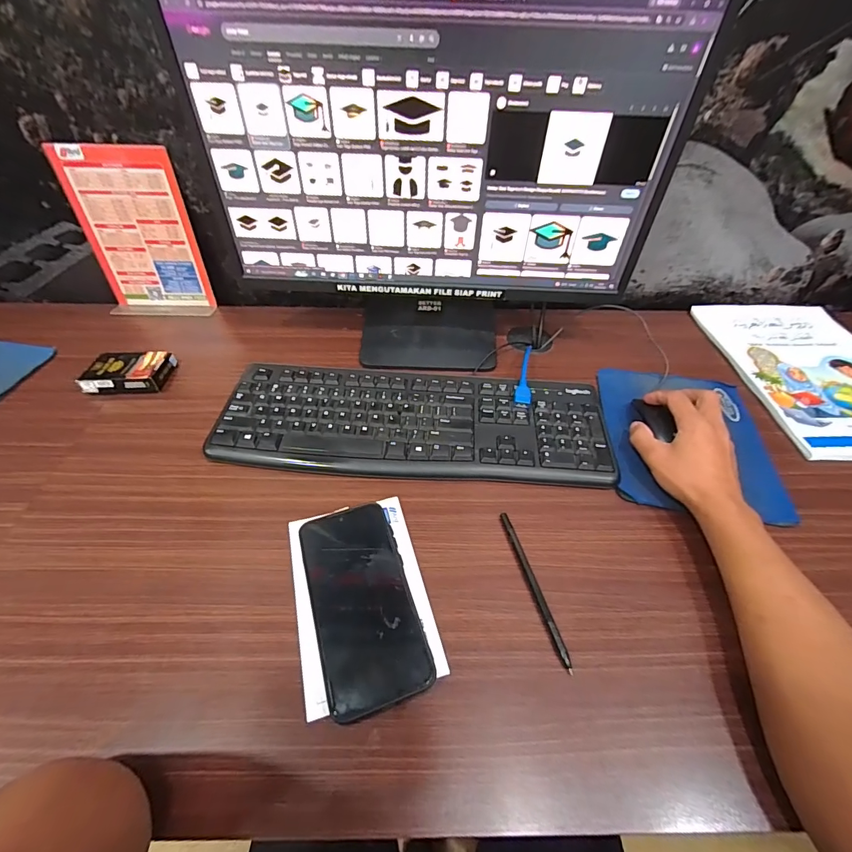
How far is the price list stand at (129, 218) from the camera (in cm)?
57.4
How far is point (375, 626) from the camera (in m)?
0.337
